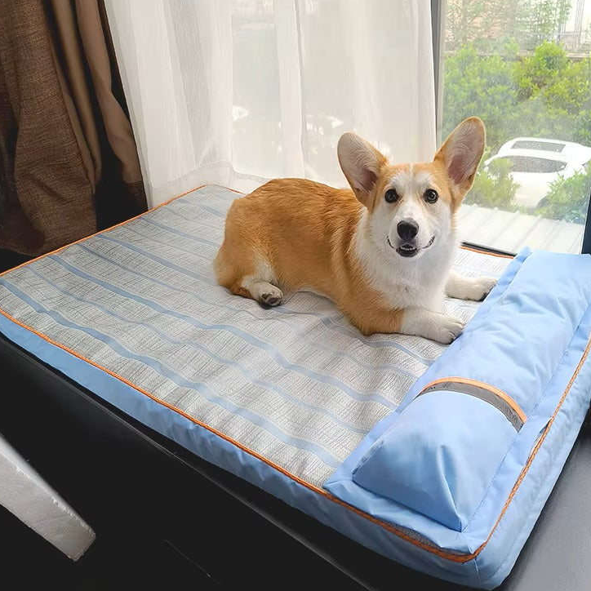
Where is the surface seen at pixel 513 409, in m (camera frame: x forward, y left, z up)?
(1.06, -0.37, -0.19)

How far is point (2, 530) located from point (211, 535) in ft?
1.74

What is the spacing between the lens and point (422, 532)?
887 millimetres

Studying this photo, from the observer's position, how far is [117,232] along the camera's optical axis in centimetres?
197

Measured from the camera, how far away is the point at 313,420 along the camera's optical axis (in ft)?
3.85

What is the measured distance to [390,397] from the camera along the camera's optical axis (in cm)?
121

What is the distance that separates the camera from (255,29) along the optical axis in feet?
6.28

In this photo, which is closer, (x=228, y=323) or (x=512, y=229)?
(x=228, y=323)

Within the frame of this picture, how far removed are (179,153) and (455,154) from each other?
112 cm

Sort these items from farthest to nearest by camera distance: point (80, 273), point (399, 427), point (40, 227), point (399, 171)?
point (40, 227), point (80, 273), point (399, 171), point (399, 427)

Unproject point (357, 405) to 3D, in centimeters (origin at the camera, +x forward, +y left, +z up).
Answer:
(121, -12, -21)

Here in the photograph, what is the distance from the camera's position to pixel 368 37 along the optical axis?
1.65 meters

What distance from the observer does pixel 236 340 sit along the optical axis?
1.42m

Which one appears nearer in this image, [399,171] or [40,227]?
[399,171]

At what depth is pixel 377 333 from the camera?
140 centimetres

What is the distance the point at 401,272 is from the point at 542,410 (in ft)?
1.33

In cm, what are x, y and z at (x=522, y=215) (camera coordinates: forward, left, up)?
(183, -65, 23)

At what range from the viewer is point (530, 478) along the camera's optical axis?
39.2 inches

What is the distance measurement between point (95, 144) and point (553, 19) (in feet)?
4.77

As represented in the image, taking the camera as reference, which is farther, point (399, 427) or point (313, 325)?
point (313, 325)

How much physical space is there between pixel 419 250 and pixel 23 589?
106 centimetres

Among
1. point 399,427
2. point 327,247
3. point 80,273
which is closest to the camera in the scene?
point 399,427

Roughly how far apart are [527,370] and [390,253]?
370 millimetres
